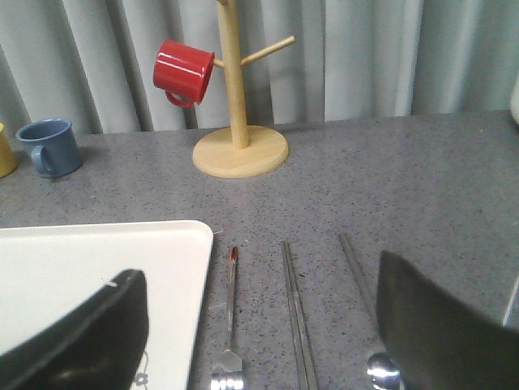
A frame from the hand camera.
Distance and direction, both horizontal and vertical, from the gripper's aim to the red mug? 10.1cm left and 3.0cm up in the gripper frame.
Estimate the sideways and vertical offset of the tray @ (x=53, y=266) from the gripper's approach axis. It's 22.3cm left and 16.0cm down in the gripper's frame.
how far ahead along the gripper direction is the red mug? About 43.5cm along the axis.
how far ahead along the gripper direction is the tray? Something like 27.3cm.
